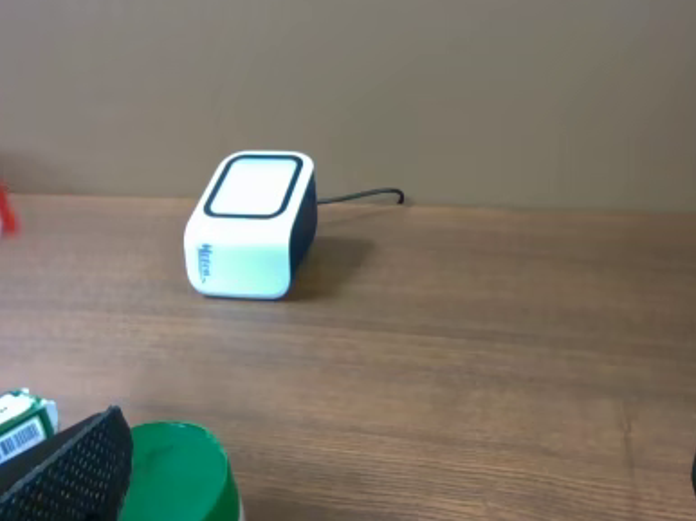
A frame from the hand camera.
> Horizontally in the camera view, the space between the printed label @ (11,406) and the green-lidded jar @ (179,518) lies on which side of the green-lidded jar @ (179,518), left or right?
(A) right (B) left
(B) left
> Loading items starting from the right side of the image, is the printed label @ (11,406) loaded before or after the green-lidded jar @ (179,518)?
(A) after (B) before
(A) after
